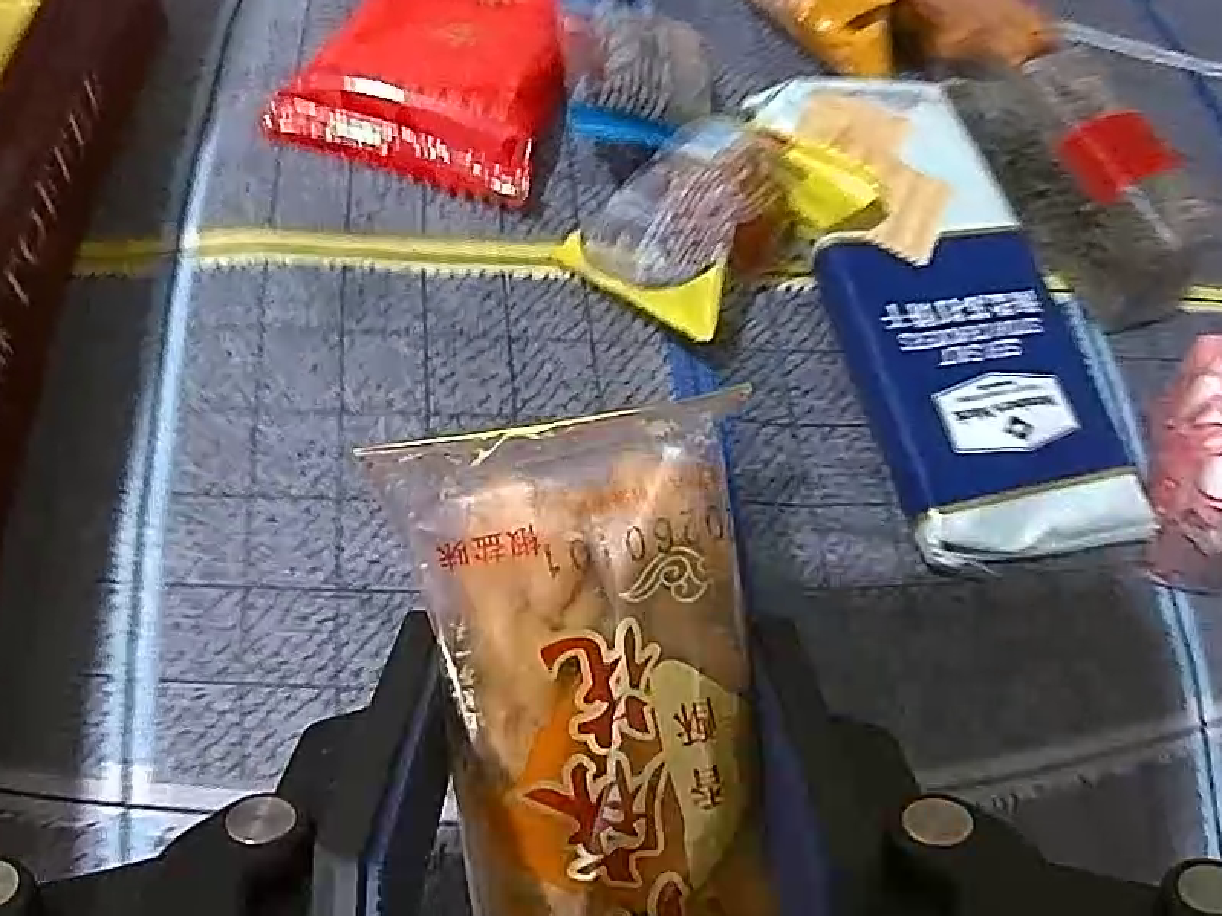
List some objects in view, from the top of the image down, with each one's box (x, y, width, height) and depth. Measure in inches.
1. clear packet with red label: [944, 44, 267, 285], 7.4 in
2. blue and white packet: [754, 78, 402, 494], 6.6 in
3. yellow clear snack packet: [551, 118, 330, 225], 6.9 in

